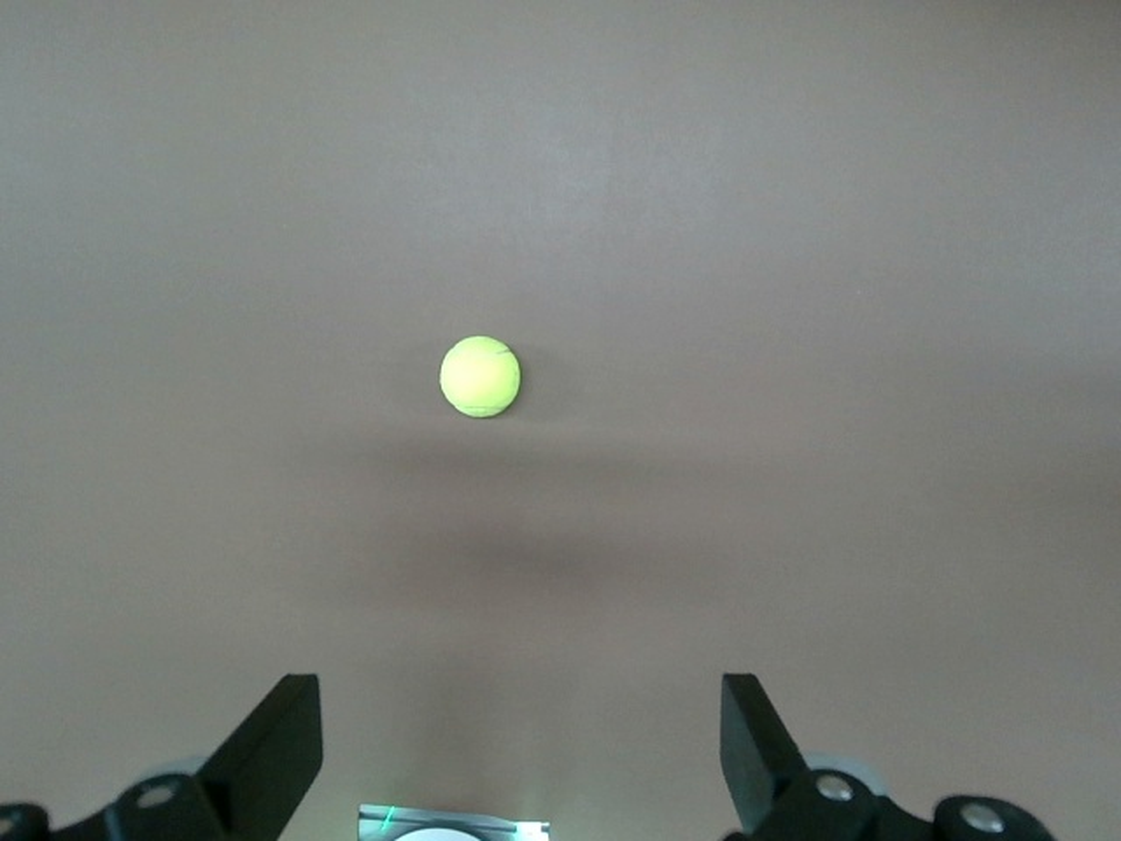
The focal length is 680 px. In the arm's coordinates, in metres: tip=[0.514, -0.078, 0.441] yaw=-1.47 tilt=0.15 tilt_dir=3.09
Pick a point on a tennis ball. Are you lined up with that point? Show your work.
Tennis ball: pixel (480, 375)
Going straight down, the gripper lands at: (564, 382)
Error right in the image ≈ -0.066 m
Error up in the image ≈ 0.015 m
Image right, in the arm's axes = (cos(yaw), sin(yaw)) = (cos(-1.47), sin(-1.47)) = (0.101, -0.995)
Image up, in the arm's axes = (-sin(yaw), cos(yaw)) = (0.995, 0.101)
Move = error right * image right + error up * image up = -0.066 * (0.101, -0.995) + 0.015 * (0.995, 0.101) = (0.008, 0.067) m
Target = tip + move = (0.514, -0.078) + (0.008, 0.067) = (0.522, -0.011) m
Distance to move = sqrt(0.008^2 + 0.067^2) = 0.067 m
Lined up (within 0.02 m)? 0.067 >= 0.02, so no
